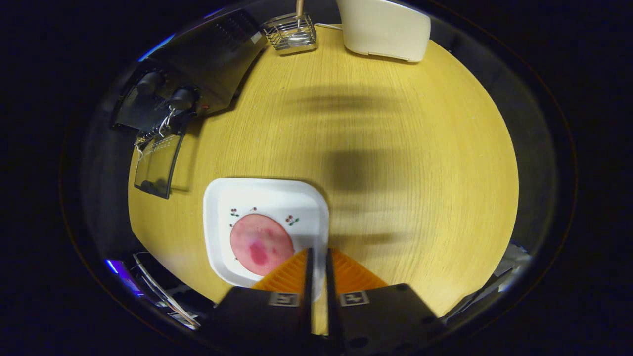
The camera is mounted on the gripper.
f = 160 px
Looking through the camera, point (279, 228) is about 161 mm away.
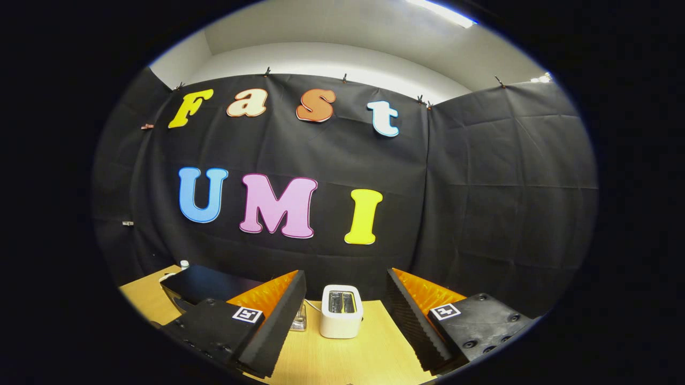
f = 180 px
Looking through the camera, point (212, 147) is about 681 mm away.
